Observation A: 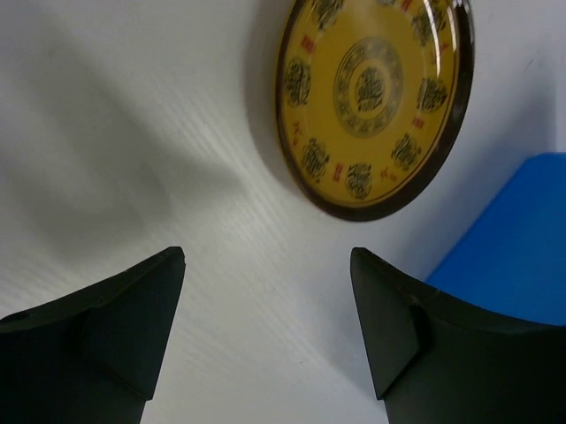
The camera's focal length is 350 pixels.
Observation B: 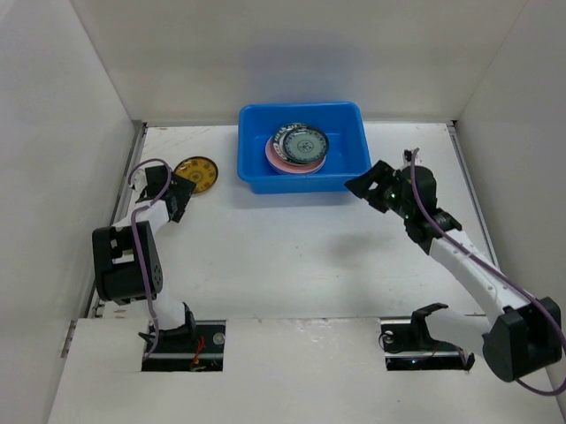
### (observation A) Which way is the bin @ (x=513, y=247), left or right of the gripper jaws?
Right.

